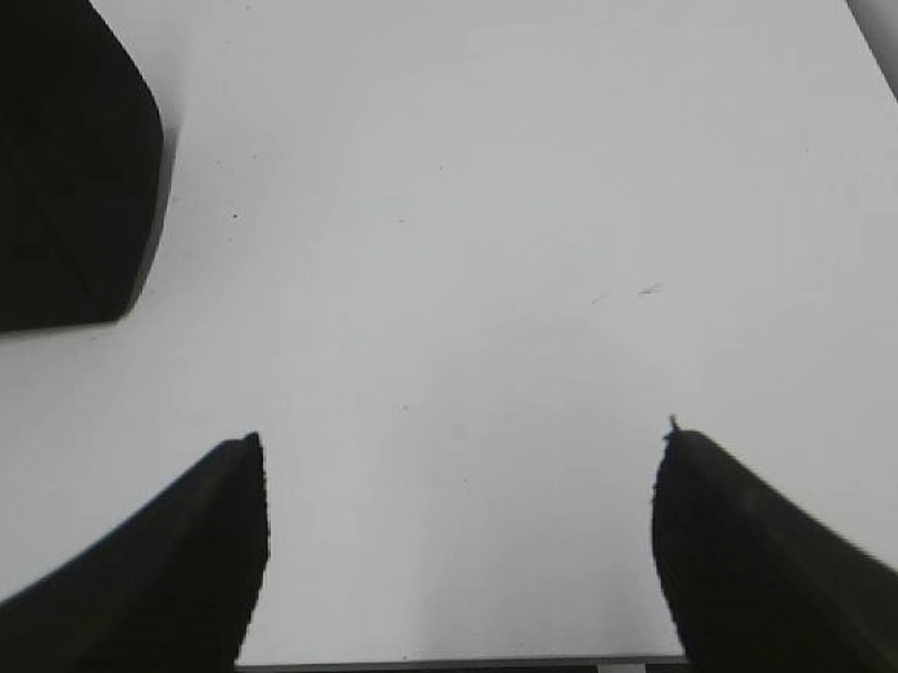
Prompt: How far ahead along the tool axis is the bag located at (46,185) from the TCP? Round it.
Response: It's 24 cm.

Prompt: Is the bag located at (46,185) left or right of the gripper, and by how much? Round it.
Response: Estimate: 18 cm to the left.

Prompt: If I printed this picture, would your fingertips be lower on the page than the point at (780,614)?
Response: No.

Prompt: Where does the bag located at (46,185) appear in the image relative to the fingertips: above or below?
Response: In the image, the bag located at (46,185) is above the fingertips.

